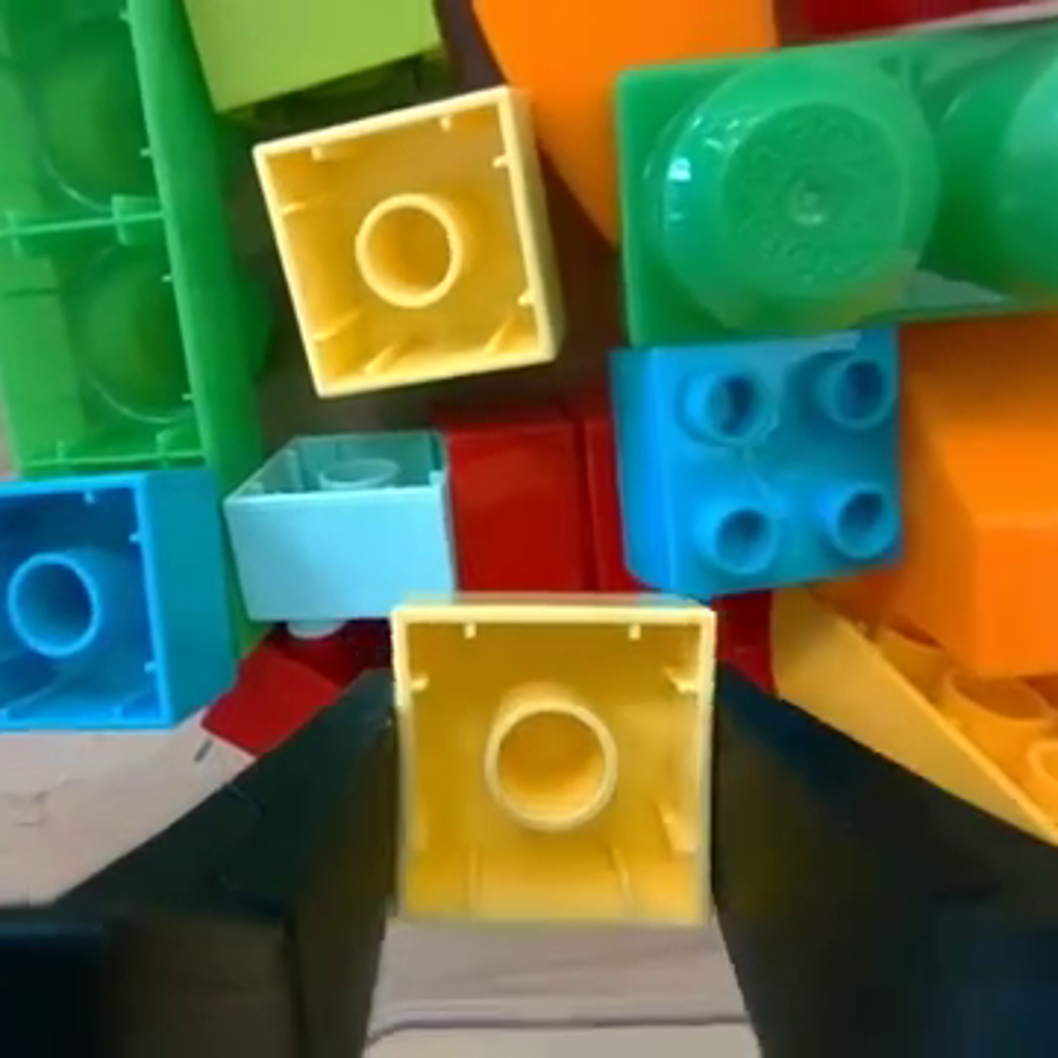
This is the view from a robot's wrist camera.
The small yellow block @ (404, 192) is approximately 3.3 cm in width.
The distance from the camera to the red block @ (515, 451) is 14.1 cm.
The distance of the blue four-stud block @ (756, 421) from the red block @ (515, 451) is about 3.9 cm.
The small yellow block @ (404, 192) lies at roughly 11.9 cm from the camera.
